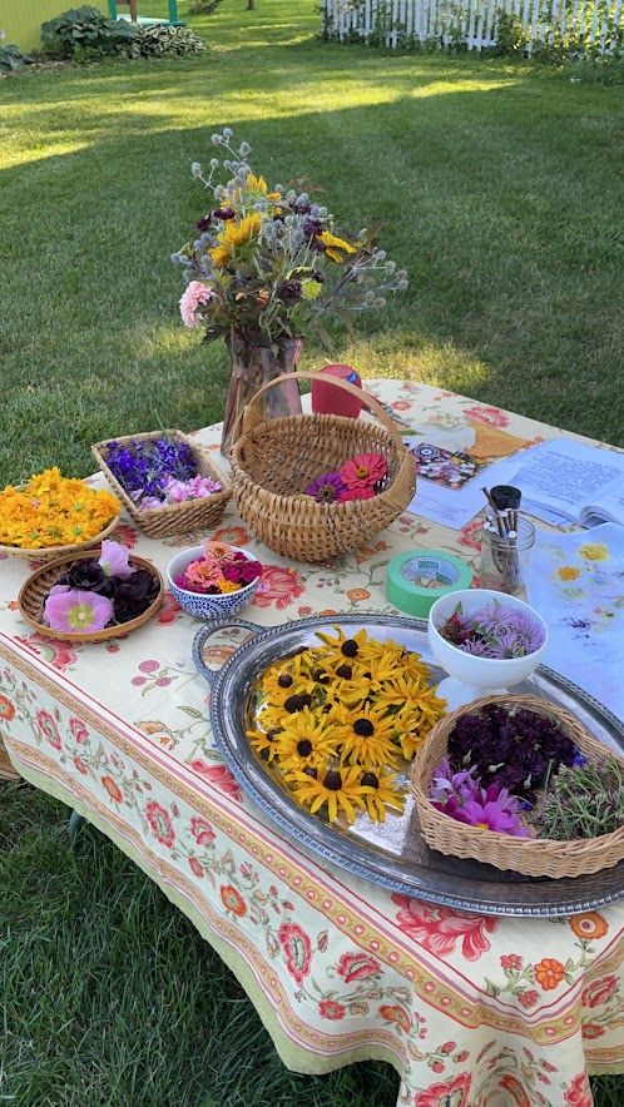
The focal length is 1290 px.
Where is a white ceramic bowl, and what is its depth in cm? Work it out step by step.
Pixel: (470, 665)
Endpoints: (471, 589), (483, 695)
Span in pixels = √((483 − 471)² + (695 − 589)²) = 107 px
Real span ≈ 13.2 cm
Depth = focal length × real span / span in pixels = 1290 × 13.2 / 107 = 159.1 cm
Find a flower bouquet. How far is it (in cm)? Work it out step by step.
Pixel: (272, 276)
Endpoints: (247, 143), (285, 413)
Span in pixels = √((285 − 247)² + (413 − 143)²) = 273 px
Real span ≈ 43.2 cm
Depth = focal length × real span / span in pixels = 1290 × 43.2 / 273 = 204.1 cm
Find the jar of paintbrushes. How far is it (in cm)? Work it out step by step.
Pixel: (505, 541)
Endpoints: (504, 485), (509, 595)
Span in pixels = √((509 − 504)² + (595 − 485)²) = 110 px
Real span ≈ 16.1 cm
Depth = focal length × real span / span in pixels = 1290 × 16.1 / 110 = 188.8 cm
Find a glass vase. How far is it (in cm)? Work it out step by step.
Pixel: (257, 376)
Endpoints: (223, 455), (287, 338)
Span in pixels = √((287 − 223)² + (455 − 338)²) = 133 px
Real span ≈ 21.9 cm
Depth = focal length × real span / span in pixels = 1290 × 21.9 / 133 = 212.4 cm
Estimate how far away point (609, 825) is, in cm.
145.9
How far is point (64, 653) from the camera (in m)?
1.80
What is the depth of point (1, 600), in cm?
190.0
